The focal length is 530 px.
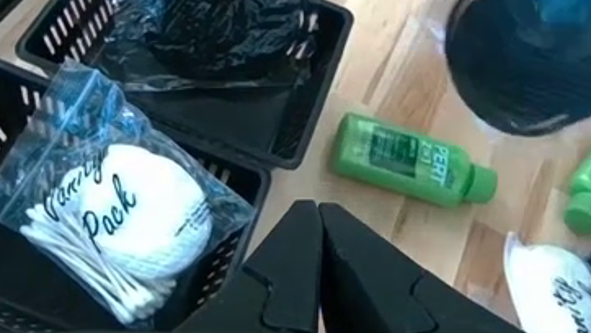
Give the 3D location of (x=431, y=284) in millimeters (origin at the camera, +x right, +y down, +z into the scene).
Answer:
(18, 16, 72)

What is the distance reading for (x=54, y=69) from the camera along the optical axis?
255mm

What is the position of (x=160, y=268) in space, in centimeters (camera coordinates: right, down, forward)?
(-6.3, 4.7, 24.6)

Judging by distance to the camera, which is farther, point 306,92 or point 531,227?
point 531,227

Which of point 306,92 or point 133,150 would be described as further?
point 306,92

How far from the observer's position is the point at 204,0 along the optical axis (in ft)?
0.93

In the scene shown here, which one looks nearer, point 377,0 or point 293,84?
point 293,84

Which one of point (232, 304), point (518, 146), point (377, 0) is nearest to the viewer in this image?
point (232, 304)

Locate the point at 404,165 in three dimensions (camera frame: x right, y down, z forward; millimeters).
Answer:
(63, -1, 314)

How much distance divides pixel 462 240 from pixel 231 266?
15.4cm

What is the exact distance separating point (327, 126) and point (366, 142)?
0.04 metres

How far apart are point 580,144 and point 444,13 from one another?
135mm

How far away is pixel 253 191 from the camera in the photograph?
255 mm

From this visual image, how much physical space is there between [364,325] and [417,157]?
0.835 feet

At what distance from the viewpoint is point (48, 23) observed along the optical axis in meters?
0.27

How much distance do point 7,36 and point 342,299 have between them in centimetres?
31.3

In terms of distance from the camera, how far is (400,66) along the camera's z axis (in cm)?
37.5

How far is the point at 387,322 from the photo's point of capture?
6.3cm

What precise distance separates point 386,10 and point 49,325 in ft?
1.00

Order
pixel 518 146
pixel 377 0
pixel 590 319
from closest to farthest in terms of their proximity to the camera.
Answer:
pixel 590 319, pixel 518 146, pixel 377 0

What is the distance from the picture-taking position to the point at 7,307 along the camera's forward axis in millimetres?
248

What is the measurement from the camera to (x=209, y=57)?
305mm

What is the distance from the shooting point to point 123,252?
0.806 ft
